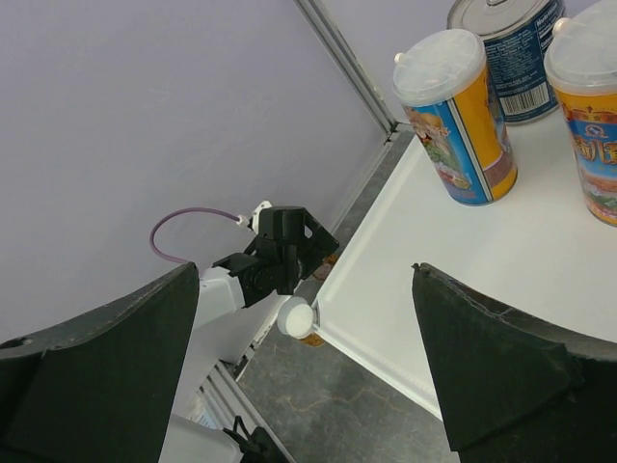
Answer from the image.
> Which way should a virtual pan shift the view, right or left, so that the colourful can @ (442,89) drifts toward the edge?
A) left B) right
A
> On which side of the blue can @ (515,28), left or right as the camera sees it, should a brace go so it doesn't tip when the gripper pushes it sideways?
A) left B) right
B
